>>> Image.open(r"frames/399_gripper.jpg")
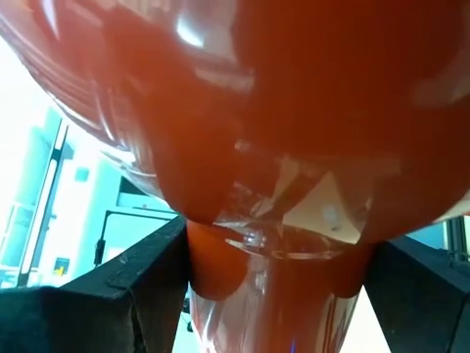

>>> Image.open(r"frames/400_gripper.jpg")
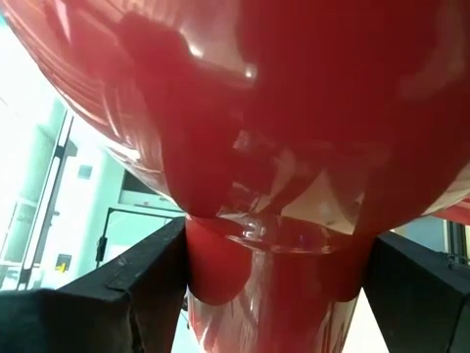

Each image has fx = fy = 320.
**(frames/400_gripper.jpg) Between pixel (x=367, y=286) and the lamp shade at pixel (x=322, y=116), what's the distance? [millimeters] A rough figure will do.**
67 mm.

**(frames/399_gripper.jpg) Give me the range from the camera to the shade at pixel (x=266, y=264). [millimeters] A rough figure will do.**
75 mm.

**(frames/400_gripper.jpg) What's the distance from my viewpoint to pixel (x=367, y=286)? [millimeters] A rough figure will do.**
94 mm.

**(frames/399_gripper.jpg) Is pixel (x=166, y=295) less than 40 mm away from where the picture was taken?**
No.

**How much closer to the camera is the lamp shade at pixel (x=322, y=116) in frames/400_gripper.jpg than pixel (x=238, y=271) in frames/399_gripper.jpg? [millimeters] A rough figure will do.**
30 mm.

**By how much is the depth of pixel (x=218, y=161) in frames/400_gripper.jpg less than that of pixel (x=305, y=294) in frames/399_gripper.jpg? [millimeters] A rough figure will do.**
21 mm.

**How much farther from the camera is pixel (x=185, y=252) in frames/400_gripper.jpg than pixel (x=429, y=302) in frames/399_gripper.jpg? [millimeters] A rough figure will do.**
23 mm.

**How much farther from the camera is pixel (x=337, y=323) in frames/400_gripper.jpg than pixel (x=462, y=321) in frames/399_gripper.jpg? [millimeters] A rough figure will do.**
27 mm.

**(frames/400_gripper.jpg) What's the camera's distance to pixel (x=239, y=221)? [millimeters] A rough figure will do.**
68 mm.

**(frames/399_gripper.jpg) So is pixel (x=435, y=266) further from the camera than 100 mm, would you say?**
No.

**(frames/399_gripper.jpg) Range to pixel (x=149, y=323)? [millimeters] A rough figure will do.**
67 mm.

